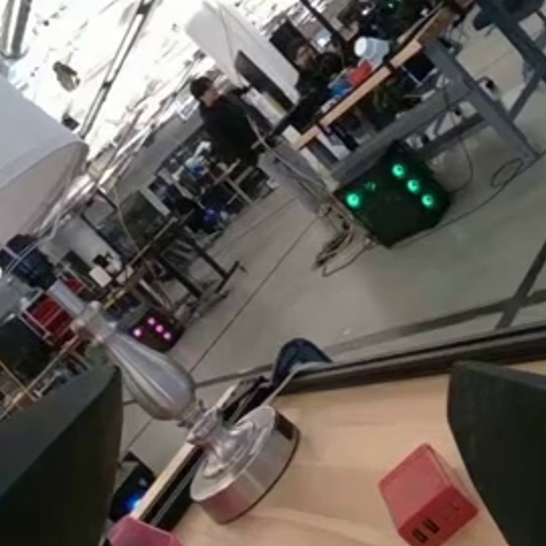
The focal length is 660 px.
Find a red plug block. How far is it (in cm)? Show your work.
Position in the image: (429, 508)
Endpoints: (397, 468), (452, 532)
Apparent size = sqrt((452 - 397)^2 + (532 - 468)^2) = 84 px
True size ≈ 5.3 cm
Depth = focal length * true size / apparent size = 660 * 5.3 / 84 = 41.6 cm
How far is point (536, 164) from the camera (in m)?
3.07
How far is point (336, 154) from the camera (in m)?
3.66
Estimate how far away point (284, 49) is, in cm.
343.9
